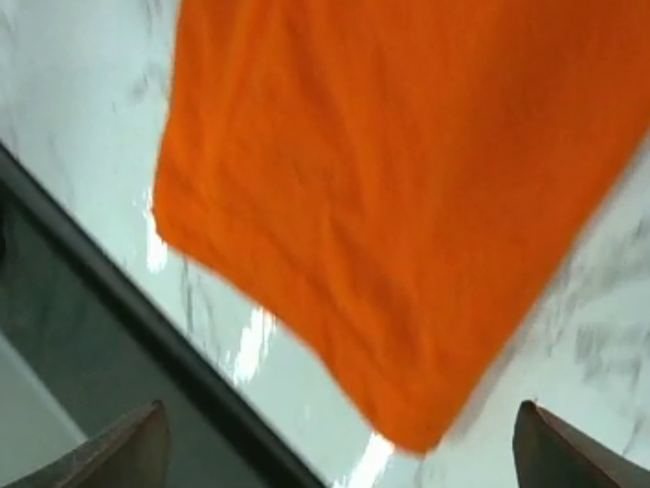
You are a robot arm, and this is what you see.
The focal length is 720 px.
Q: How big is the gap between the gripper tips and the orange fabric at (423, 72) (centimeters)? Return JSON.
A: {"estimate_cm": 10.9}
